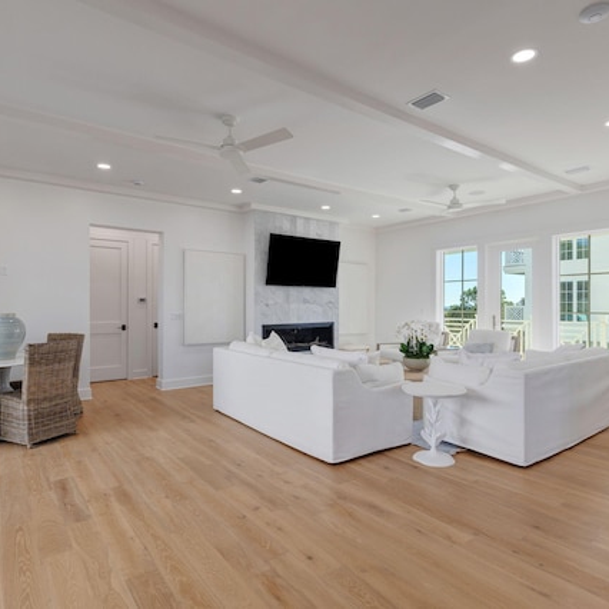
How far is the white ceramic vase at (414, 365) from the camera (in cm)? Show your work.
Endpoints: (401, 362), (429, 363)
Physical size ≈ 31.7 cm
Apparent size = √((429 - 401)² + (363 - 362)²) = 28 px
Focal length ≈ 430 px
Depth = focal length · physical size / apparent size = 430 · 31.7 / 28 = 486.8 cm
